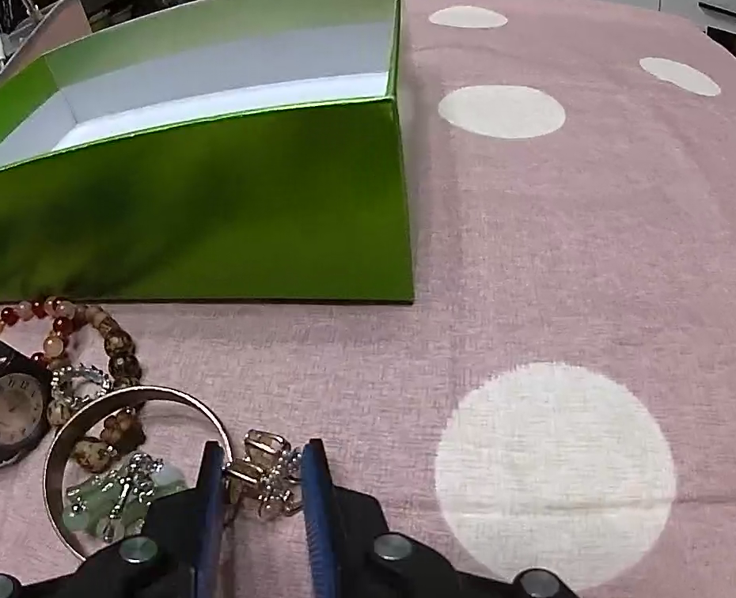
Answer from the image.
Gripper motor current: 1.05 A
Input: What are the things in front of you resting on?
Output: A pink cloth with white dots
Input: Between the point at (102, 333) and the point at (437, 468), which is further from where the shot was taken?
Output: The point at (102, 333)
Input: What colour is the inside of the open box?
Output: White
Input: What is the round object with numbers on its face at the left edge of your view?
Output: A watch
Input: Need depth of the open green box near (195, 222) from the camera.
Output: Approx. 0.147 m
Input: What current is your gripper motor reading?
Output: My gripper motor current reads 1.05 A.
